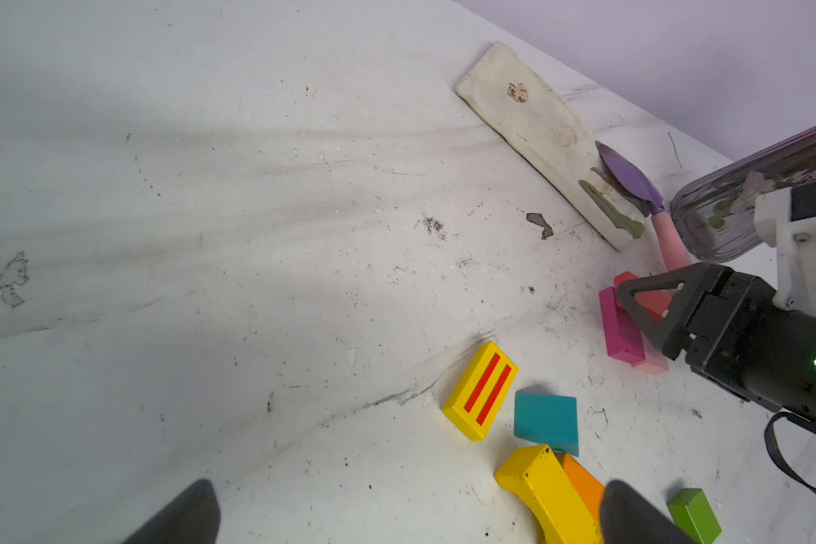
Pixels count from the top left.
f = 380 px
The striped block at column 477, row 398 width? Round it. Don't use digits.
Three centimetres.
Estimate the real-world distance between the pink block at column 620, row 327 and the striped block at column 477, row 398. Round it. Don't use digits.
Seventeen centimetres.
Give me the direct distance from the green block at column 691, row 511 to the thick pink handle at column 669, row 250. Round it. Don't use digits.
Twenty-four centimetres.
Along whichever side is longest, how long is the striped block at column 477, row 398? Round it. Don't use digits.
Six centimetres.
